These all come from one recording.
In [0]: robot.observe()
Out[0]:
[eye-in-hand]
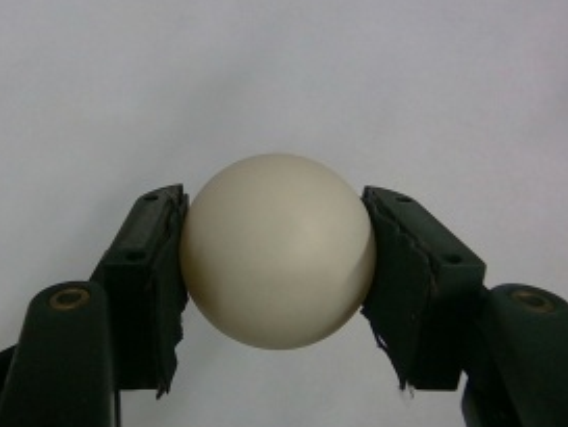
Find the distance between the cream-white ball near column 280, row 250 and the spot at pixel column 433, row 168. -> ~17.8 cm
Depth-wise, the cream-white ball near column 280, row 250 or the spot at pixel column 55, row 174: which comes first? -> the cream-white ball near column 280, row 250
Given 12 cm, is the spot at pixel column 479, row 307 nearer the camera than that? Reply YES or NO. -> YES
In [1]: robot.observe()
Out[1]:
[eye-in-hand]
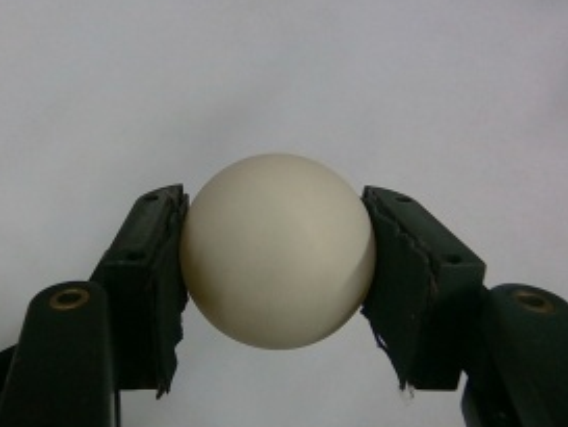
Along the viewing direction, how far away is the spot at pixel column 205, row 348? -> ~23.0 cm
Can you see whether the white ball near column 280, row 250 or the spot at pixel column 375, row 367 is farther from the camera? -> the spot at pixel column 375, row 367
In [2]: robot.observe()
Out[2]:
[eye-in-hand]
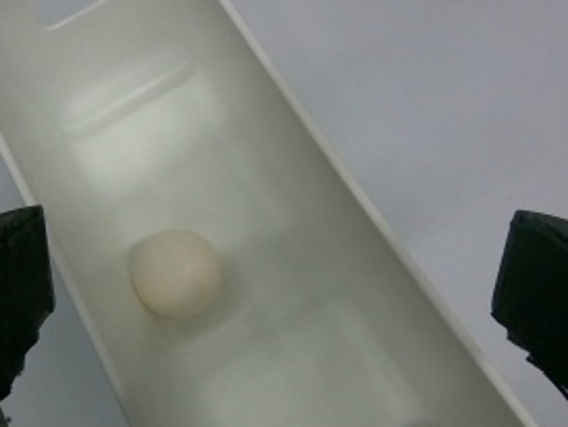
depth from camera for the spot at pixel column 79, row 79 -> ~23.7 cm
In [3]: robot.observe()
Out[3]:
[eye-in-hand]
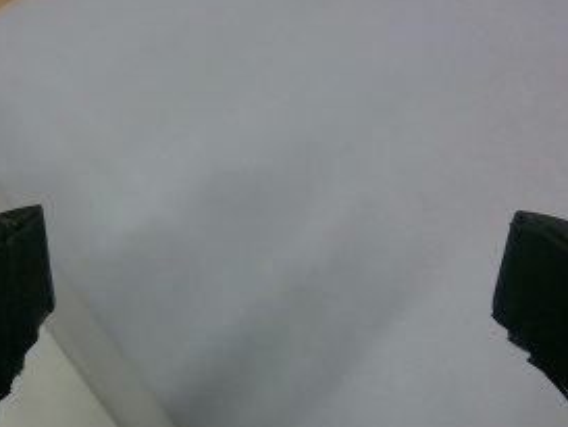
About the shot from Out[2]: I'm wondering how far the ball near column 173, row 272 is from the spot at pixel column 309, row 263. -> ~6.8 cm
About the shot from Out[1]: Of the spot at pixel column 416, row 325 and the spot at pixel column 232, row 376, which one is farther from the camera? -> the spot at pixel column 232, row 376
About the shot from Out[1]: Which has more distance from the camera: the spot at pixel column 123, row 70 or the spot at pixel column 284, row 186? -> the spot at pixel column 123, row 70
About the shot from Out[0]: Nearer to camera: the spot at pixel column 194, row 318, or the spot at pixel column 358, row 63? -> the spot at pixel column 194, row 318
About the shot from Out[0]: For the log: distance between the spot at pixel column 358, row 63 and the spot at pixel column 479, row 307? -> ~19.7 cm
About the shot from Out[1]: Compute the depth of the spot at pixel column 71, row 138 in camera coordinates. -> ~25.7 cm
